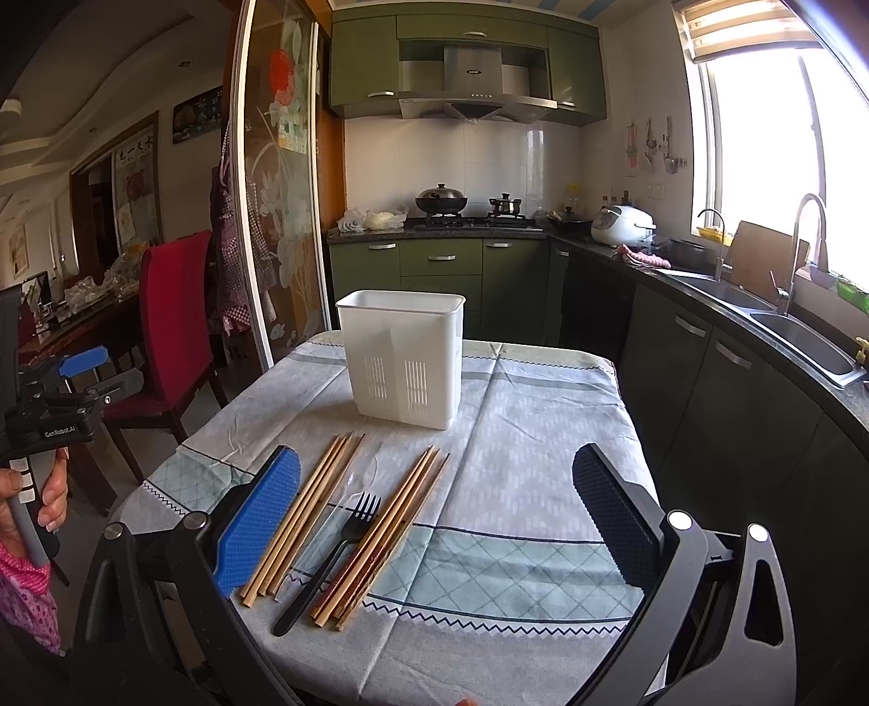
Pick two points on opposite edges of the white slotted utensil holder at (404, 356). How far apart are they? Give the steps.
Real size ≈ 16.7 cm
Edges: (396, 421), (401, 291)
Apparent size = √((401 − 396)² + (421 − 291)²) = 130 px
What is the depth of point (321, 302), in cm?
179.4
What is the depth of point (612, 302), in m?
1.157
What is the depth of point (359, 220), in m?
1.921
